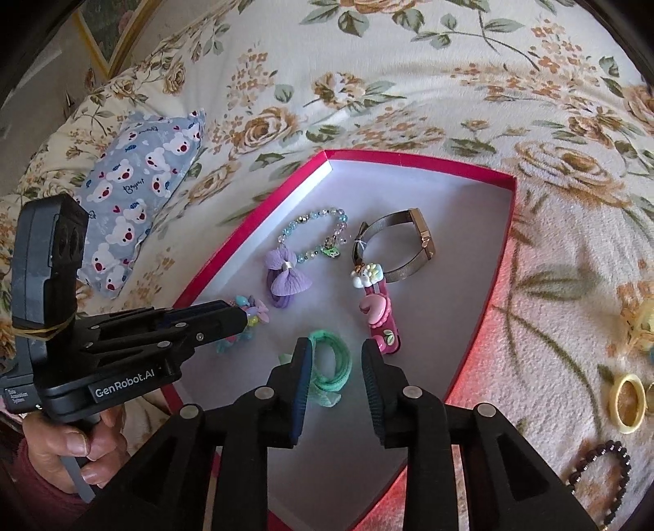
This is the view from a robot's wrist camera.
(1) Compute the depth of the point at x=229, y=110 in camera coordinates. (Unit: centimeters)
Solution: Its depth is about 46.0cm.
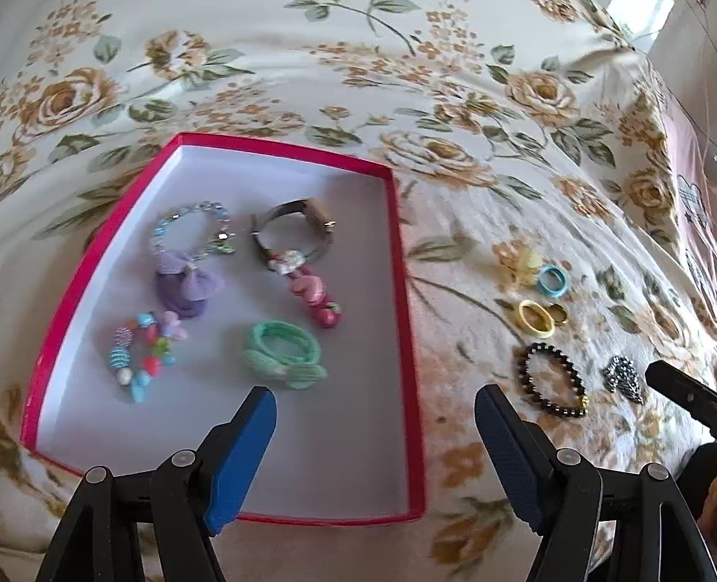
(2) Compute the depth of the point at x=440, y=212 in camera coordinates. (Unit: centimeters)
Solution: Its depth is about 31.7cm.
